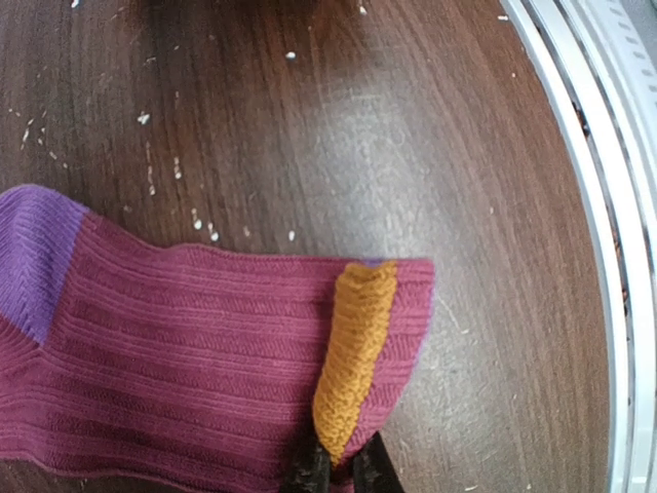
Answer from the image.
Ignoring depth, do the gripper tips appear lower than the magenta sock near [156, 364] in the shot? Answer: Yes
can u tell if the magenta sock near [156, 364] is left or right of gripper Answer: Left
